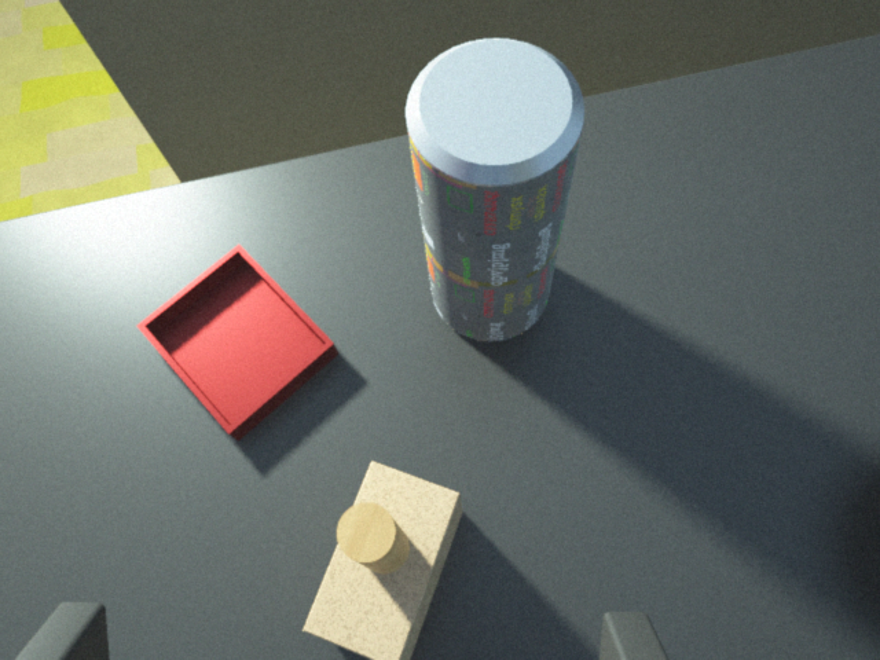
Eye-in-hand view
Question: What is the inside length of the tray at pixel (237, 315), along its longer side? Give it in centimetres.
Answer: approx. 6.3 cm

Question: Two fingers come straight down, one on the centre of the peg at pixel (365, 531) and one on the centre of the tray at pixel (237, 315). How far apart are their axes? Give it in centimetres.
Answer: approx. 11.8 cm

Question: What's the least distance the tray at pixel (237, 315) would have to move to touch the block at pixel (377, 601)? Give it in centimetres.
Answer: approx. 5.7 cm

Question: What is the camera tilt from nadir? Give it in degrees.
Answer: approx. 22°

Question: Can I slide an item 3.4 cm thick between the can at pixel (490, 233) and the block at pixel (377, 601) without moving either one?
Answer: yes

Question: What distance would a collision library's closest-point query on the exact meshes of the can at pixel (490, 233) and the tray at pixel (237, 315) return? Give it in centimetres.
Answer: approx. 4.8 cm

